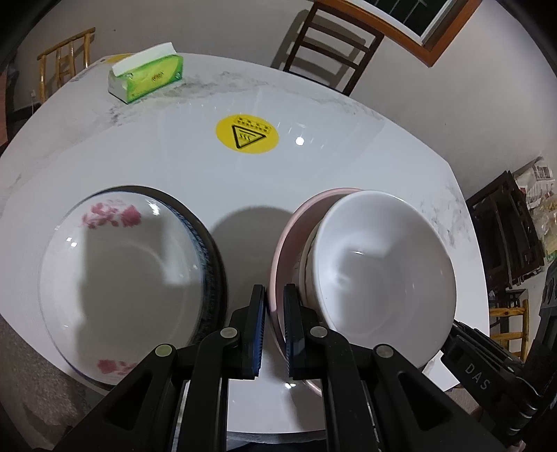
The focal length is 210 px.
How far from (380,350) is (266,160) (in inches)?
10.77

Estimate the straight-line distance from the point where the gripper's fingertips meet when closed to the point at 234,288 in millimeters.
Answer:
87

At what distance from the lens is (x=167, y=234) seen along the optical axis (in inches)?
6.89

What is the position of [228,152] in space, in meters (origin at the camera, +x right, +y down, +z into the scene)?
(-0.068, -0.115, 0.273)

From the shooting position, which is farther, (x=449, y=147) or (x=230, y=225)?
(x=449, y=147)

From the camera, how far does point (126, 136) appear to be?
0.771ft

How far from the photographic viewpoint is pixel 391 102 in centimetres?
94.0

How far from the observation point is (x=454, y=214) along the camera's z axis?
0.434 m

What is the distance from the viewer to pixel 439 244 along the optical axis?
0.130 meters

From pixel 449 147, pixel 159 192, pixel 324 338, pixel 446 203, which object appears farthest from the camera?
pixel 449 147

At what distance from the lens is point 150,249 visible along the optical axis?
18.1 cm

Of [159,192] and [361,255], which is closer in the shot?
[361,255]

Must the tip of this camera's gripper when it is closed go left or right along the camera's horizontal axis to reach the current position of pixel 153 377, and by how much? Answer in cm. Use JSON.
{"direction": "left", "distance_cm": 4.0}

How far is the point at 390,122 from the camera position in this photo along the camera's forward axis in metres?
0.521

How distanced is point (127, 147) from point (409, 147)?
655mm

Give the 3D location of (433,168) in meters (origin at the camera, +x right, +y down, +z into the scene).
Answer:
(0.468, -0.204, 0.496)

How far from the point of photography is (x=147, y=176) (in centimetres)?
22.2

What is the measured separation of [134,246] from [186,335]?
0.330ft

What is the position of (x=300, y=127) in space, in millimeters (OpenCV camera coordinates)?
(41, -196, 348)

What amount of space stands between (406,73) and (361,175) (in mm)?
1039

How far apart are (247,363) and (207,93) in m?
0.424

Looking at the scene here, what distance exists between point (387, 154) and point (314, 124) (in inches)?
7.44

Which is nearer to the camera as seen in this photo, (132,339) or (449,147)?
(132,339)

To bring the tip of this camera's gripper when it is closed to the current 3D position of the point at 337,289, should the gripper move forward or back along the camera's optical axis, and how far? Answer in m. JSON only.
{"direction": "forward", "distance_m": 0.027}

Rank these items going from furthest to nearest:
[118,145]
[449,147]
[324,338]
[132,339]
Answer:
[449,147] > [118,145] > [132,339] > [324,338]

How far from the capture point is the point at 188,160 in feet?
0.819

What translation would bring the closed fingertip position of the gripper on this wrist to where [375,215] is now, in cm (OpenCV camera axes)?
(7.1, -5.0, 1.3)
